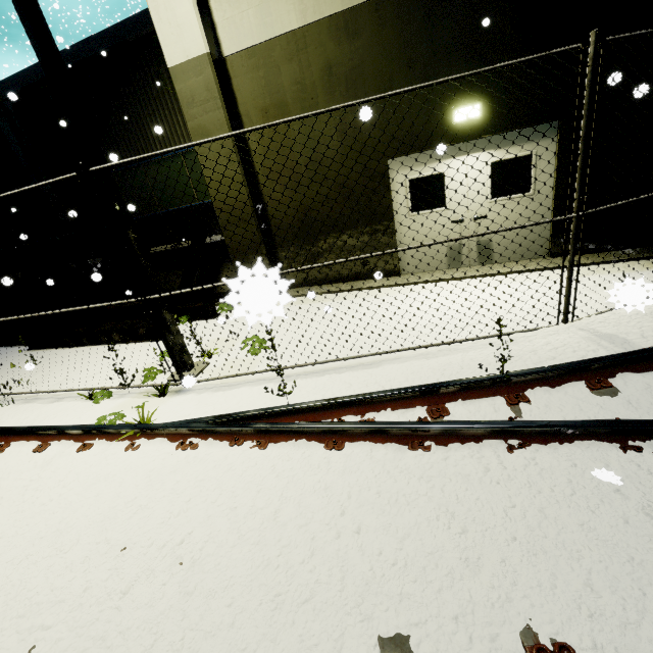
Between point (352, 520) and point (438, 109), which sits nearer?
point (352, 520)

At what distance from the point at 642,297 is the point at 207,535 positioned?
317 cm

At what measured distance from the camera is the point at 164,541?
2551mm

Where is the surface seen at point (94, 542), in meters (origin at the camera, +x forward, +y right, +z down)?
(2.69, -1.91, 1.78)

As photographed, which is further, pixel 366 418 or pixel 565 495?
pixel 366 418

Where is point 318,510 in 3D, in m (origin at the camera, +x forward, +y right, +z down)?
(2.51, -0.06, 1.42)

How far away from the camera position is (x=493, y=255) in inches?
277

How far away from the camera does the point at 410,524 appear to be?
228 cm

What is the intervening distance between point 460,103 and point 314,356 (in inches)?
209

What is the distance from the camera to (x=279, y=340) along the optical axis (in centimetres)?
596

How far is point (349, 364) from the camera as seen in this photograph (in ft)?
15.4

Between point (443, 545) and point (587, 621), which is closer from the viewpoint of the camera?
point (587, 621)

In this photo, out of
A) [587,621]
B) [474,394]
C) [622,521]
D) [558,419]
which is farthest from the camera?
[474,394]

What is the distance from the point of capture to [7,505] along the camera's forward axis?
10.8 ft

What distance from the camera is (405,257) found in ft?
24.7

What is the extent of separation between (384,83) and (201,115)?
372 cm

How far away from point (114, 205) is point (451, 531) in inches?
204

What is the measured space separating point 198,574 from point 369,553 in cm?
121

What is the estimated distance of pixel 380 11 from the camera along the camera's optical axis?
5.68 meters

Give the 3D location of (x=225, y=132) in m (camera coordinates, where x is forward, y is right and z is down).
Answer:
(6.75, -2.08, -4.02)

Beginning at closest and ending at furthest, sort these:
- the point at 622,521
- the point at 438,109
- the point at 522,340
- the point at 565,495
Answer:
the point at 622,521 → the point at 565,495 → the point at 522,340 → the point at 438,109

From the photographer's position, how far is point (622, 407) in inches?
108

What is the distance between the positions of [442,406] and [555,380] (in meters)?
1.10
